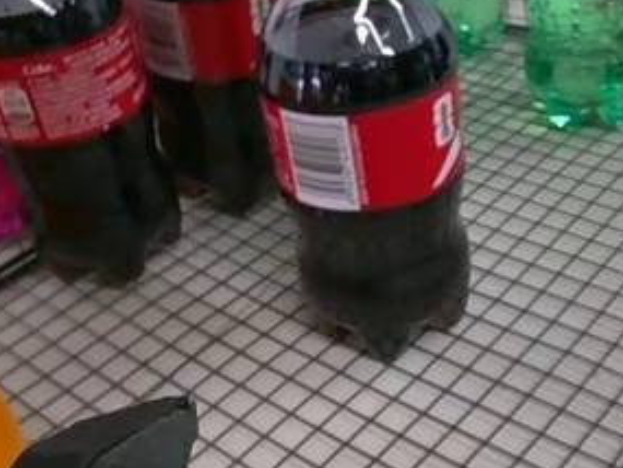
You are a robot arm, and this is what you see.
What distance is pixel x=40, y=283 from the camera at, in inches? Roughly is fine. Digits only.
15

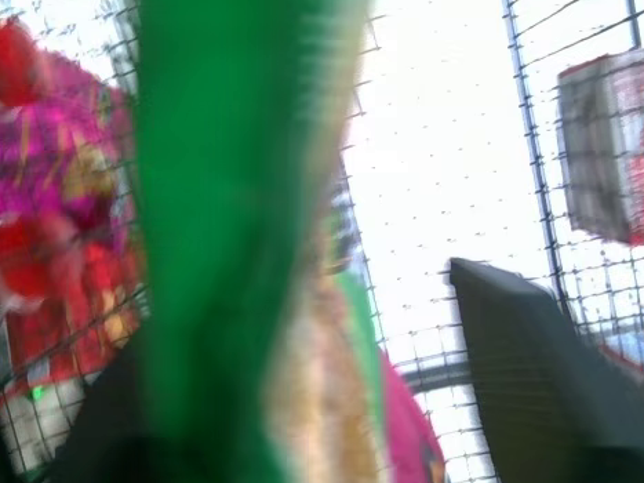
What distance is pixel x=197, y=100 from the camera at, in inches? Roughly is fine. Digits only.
2

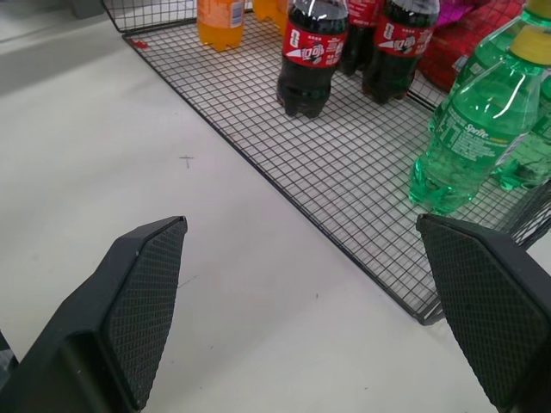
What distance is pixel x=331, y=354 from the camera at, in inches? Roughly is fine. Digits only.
9

